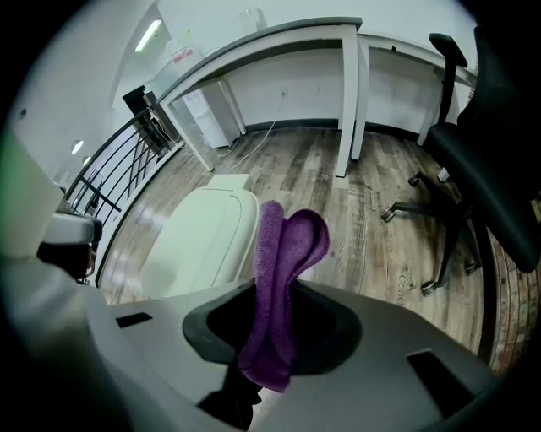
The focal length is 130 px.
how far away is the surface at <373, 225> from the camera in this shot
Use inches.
About 19.7 in
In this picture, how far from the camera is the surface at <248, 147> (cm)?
About 117.7 cm
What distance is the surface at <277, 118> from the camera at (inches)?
About 46.0 in
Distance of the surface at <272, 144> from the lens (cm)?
About 108.5 cm
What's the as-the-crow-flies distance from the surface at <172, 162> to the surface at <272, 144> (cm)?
About 181.7 cm
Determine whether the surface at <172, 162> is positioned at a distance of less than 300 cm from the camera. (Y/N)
Y
